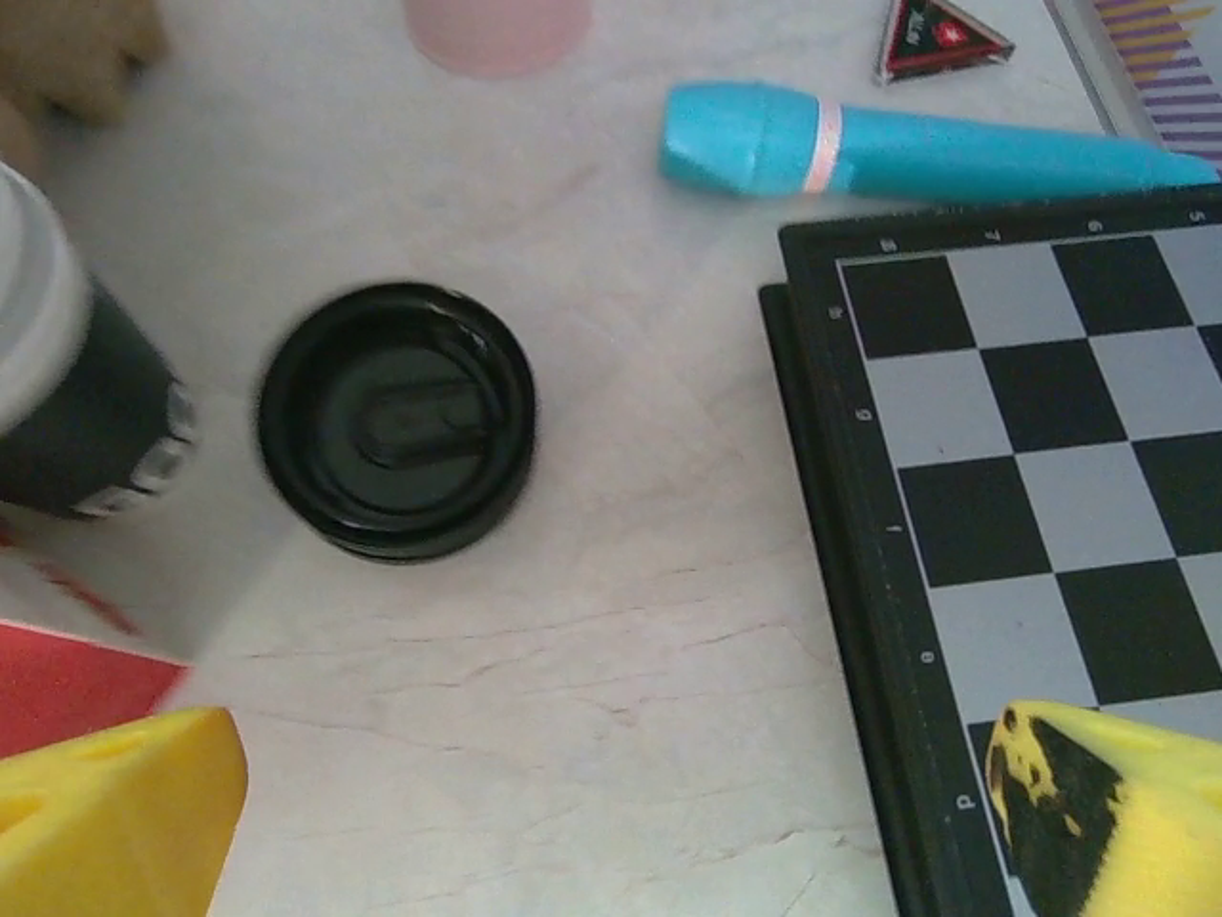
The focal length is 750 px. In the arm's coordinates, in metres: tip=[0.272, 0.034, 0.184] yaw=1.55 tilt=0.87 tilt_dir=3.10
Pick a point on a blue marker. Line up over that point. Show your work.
Blue marker: at (917, 149)
Spot straight below the gripper: (603, 770)
Gap right in the picture ≈ 0.127 m
Gap up in the picture ≈ 0.229 m
Picture right, in the arm's axes = (cos(yaw), sin(yaw)) = (cos(1.55), sin(1.55)) = (0.021, 1.000)
Picture up, in the arm's axes = (-sin(yaw), cos(yaw)) = (-1.000, 0.021)
Move = gap right * picture right + gap up * picture up = 0.127 * (0.021, 1.000) + 0.229 * (-1.000, 0.021) = (-0.226, 0.132) m
New position = tip + move = (0.272, 0.034) + (-0.226, 0.132) = (0.046, 0.166) m
Distance to move = sqrt((-0.226)^2 + 0.132^2) = 0.262 m
Lined up before the move (within 0.02 m)? 0.262 >= 0.02, so no
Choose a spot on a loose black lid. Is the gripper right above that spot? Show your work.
Loose black lid: at (398, 421)
Spot straight below the gripper: (603, 770)
Gap right in the picture ≈ -0.069 m
Gap up in the picture ≈ 0.110 m
Picture right, in the arm's axes = (cos(yaw), sin(yaw)) = (cos(1.55), sin(1.55)) = (0.021, 1.000)
Picture up, in the arm's axes = (-sin(yaw), cos(yaw)) = (-1.000, 0.021)
Move = gap right * picture right + gap up * picture up = -0.069 * (0.021, 1.000) + 0.110 * (-1.000, 0.021) = (-0.111, -0.067) m
New position = tip + move = (0.272, 0.034) + (-0.111, -0.067) = (0.161, -0.033) m
Distance to move = sqrt((-0.111)^2 + (-0.067)^2) = 0.130 m
Lined up (within 0.02 m)? 0.130 >= 0.02, so no
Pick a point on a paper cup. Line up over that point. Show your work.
Paper cup: at (67, 371)
Spot straight below the gripper: (603, 770)
Gap right in the picture ≈ -0.147 m
Gap up in the picture ≈ 0.100 m
Picture right, in the arm's axes = (cos(yaw), sin(yaw)) = (cos(1.55), sin(1.55)) = (0.021, 1.000)
Picture up, in the arm's axes = (-sin(yaw), cos(yaw)) = (-1.000, 0.021)
Move = gap right * picture right + gap up * picture up = -0.147 * (0.021, 1.000) + 0.100 * (-1.000, 0.021) = (-0.103, -0.145) m
New position = tip + move = (0.272, 0.034) + (-0.103, -0.145) = (0.169, -0.111) m
Distance to move = sqrt((-0.103)^2 + (-0.145)^2) = 0.178 m
Lined up before the move (within 0.02 m)? 0.178 >= 0.02, so no
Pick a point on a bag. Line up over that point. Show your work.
Bag: at (67, 688)
Spot straight below the gripper: (603, 770)
Gap right in the picture ≈ -0.149 m
Gap up in the picture ≈ 0.020 m
Picture right, in the arm's axes = (cos(yaw), sin(yaw)) = (cos(1.55), sin(1.55)) = (0.021, 1.000)
Picture up, in the arm's axes = (-sin(yaw), cos(yaw)) = (-1.000, 0.021)
Move = gap right * picture right + gap up * picture up = -0.149 * (0.021, 1.000) + 0.020 * (-1.000, 0.021) = (-0.023, -0.149) m
New position = tip + move = (0.272, 0.034) + (-0.023, -0.149) = (0.249, -0.115) m
Distance to move = sqrt((-0.023)^2 + (-0.149)^2) = 0.151 m
Lined up before the move (within 0.02 m)? 0.151 >= 0.02, so no
